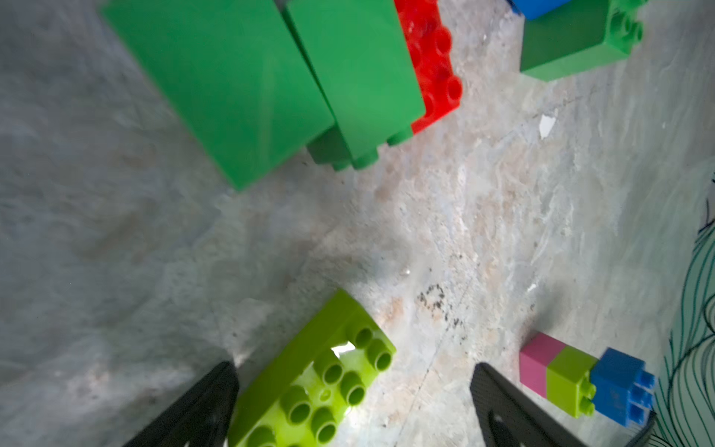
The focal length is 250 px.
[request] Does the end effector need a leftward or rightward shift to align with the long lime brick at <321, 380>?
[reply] Left.
